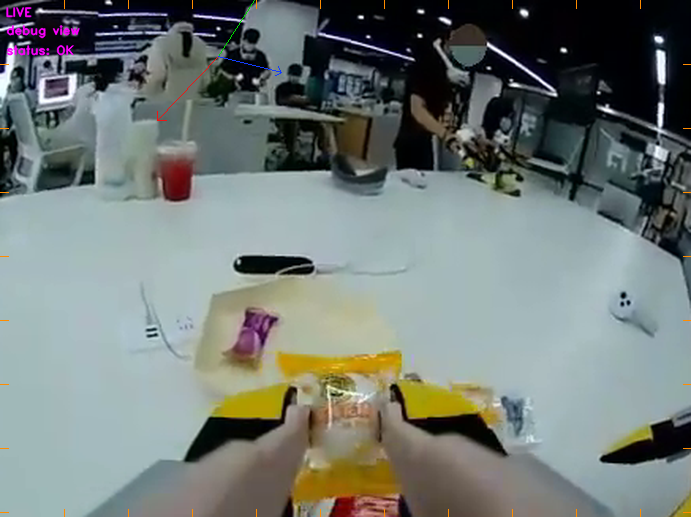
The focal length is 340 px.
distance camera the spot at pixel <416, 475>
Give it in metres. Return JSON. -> {"estimate_m": 0.072}
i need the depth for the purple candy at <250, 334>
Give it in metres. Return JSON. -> {"estimate_m": 0.328}
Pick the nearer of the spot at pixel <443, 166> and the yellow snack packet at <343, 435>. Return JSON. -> {"estimate": "yellow snack packet at <343, 435>"}
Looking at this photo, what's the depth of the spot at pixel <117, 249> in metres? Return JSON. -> {"estimate_m": 0.454}
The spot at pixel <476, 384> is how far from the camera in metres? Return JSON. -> {"estimate_m": 0.342}
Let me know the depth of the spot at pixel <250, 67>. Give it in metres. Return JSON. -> {"estimate_m": 3.344}
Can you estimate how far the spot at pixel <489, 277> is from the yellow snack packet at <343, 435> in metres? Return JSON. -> {"estimate_m": 0.545}
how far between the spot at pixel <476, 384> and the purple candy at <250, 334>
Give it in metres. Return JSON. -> {"estimate_m": 0.255}
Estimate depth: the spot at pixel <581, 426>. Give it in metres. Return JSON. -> {"estimate_m": 0.283}
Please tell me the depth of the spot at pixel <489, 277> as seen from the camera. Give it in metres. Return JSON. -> {"estimate_m": 0.584}
